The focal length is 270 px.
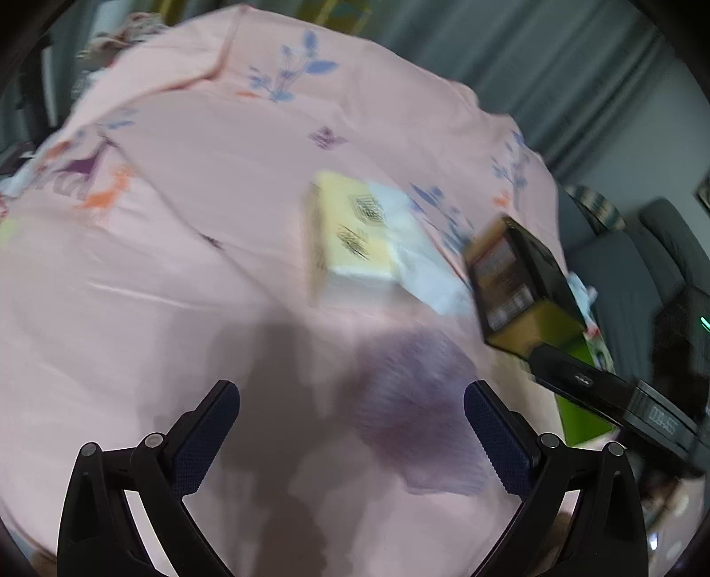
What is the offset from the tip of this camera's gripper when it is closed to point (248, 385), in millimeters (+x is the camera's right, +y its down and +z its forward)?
(-63, 15, 22)

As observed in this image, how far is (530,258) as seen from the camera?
0.253 m

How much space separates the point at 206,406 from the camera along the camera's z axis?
0.272ft

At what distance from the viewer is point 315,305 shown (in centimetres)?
20.7

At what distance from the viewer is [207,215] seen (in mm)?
209

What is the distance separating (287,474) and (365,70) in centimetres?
64.9

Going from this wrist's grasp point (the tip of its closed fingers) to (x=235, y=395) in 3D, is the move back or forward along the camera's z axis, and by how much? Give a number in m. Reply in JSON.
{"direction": "back", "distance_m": 0.028}

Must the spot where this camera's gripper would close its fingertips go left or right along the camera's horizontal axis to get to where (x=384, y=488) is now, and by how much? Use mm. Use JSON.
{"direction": "right", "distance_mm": 21}

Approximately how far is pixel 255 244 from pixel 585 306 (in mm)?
455

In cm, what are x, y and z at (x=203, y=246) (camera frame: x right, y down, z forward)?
(-11.3, -4.4, 18.4)

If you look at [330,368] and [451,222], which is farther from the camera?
[451,222]

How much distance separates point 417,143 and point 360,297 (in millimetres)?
477

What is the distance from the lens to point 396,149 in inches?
19.17

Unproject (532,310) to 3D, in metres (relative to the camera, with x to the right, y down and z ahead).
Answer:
(0.177, 0.006, 0.228)

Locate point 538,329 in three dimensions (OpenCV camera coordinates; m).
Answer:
(0.204, 0.028, 0.251)

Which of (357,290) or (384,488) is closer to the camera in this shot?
(384,488)

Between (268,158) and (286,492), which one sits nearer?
(286,492)

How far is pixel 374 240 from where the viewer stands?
0.196 m

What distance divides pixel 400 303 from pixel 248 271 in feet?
0.413

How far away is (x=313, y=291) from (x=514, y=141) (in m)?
0.713

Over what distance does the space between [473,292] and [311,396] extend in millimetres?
246

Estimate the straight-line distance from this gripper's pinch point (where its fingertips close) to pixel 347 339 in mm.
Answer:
75

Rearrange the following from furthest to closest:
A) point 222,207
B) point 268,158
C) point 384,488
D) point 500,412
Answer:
point 268,158 > point 222,207 > point 384,488 > point 500,412

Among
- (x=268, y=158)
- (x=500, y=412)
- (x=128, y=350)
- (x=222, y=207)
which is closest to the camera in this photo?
(x=500, y=412)

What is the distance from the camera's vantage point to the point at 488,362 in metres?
0.266

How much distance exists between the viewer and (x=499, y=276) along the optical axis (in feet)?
0.927

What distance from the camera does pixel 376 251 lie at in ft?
0.632
